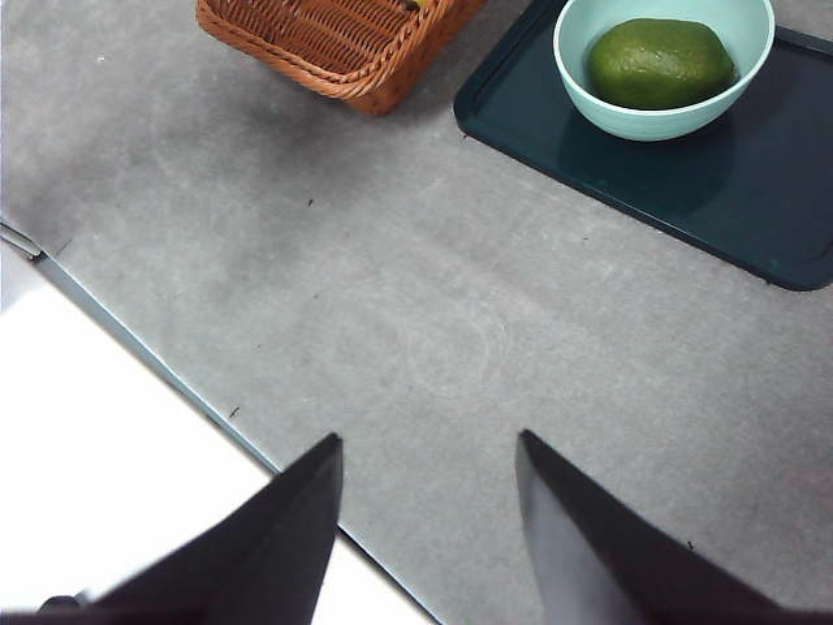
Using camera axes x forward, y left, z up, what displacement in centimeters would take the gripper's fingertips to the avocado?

(22.0, -12.7, 17.3)

